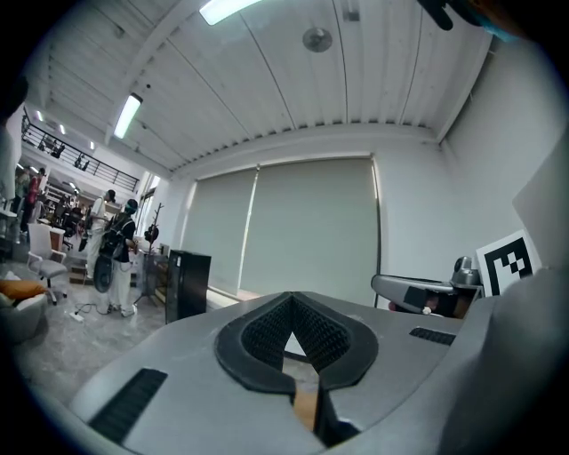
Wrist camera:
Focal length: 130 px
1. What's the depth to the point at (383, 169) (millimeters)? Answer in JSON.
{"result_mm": 1286}
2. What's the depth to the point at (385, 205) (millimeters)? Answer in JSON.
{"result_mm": 1241}
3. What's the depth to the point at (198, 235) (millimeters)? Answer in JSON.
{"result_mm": 2219}
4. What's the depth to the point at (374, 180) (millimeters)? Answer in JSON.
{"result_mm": 1448}
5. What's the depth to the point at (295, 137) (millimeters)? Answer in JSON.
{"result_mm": 1628}
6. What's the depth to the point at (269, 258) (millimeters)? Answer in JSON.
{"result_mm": 1666}
